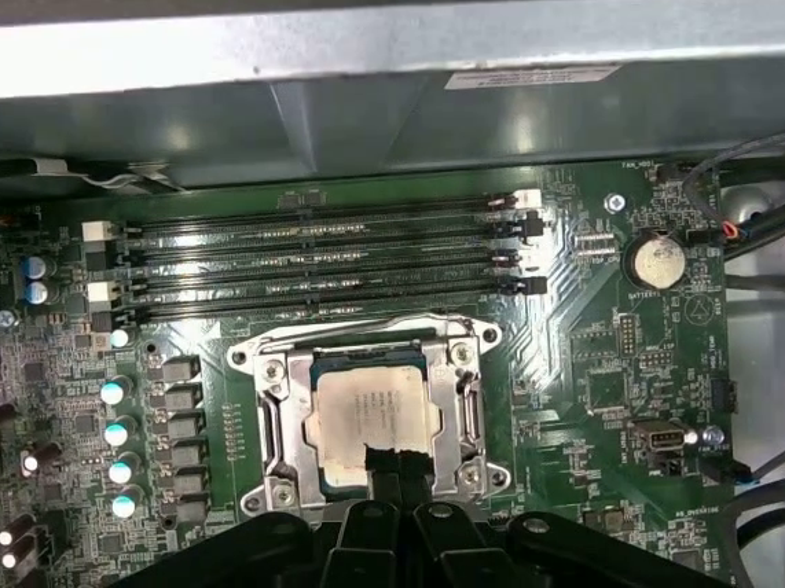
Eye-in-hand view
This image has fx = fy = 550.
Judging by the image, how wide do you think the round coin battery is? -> 2.2 cm
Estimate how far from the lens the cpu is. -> 20.0 cm
